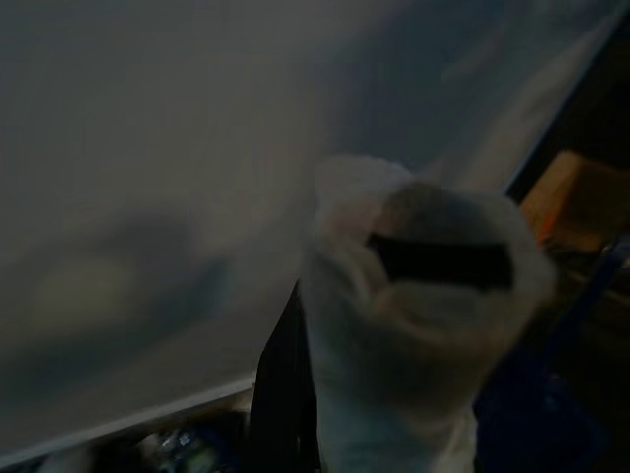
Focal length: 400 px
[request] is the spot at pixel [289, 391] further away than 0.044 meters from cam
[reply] yes
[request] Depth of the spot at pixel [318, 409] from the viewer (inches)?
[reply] 2.5 inches
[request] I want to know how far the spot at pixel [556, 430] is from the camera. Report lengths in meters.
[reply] 0.891 meters
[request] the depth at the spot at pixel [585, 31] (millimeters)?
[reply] 289 millimeters
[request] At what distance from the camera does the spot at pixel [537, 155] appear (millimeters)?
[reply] 389 millimeters
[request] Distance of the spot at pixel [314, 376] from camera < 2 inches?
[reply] no
